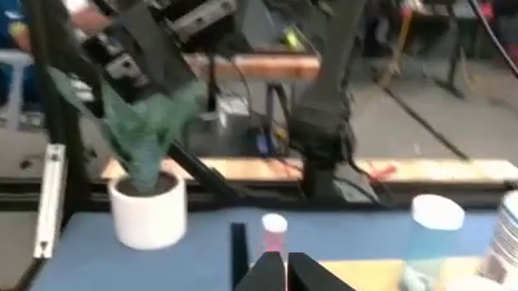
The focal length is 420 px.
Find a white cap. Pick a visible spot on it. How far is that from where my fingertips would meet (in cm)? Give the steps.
Where the fingertips would meet: at (291, 275), depth ≈ 10.9 cm
White cap: at (438, 213), depth ≈ 23.4 cm
Forward = object depth − fingertip depth = 23.4 − 10.9 = 12.5 cm
Right of the fingertips ≈ 9.5 cm
Down from the fingertips ≈ -1.4 cm
Straight-line distance = √(forward² + right² + down²) = √(12.5² + 9.5² + (-1.4)²) = 15.8 cm
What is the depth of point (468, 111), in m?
3.716
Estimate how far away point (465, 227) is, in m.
0.594
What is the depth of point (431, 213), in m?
0.234
